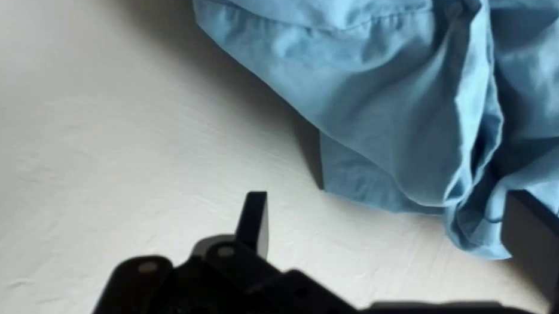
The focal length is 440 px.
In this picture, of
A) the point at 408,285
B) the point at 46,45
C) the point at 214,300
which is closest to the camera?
the point at 214,300

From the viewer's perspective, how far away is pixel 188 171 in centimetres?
27.1

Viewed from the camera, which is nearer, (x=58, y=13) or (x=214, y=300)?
(x=214, y=300)

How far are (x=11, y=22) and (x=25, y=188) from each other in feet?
0.35

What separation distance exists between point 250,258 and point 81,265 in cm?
13.9

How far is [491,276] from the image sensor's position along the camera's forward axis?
1.152ft

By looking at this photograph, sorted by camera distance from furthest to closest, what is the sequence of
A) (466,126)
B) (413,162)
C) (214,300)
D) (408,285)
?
1. (408,285)
2. (413,162)
3. (466,126)
4. (214,300)

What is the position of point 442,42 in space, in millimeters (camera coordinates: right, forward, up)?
(79, 206, 55)

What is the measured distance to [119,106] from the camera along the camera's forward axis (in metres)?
0.27

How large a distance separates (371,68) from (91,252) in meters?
0.17

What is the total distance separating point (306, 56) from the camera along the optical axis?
0.23 m

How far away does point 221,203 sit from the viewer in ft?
0.89

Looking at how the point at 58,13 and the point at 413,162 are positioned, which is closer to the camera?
the point at 413,162

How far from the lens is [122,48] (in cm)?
29.4

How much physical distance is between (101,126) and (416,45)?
7.07 inches

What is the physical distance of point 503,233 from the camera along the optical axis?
0.510 ft

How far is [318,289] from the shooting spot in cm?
9.2

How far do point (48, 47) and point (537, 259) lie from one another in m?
0.27

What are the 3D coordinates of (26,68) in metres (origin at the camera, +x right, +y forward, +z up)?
(-0.142, 0.255, 0.050)

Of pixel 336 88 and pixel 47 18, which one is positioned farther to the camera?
pixel 47 18

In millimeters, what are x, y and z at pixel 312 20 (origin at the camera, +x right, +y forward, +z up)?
(16, 208, 65)

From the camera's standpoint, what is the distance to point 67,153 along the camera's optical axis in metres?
0.24

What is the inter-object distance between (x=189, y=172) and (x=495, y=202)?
0.578ft
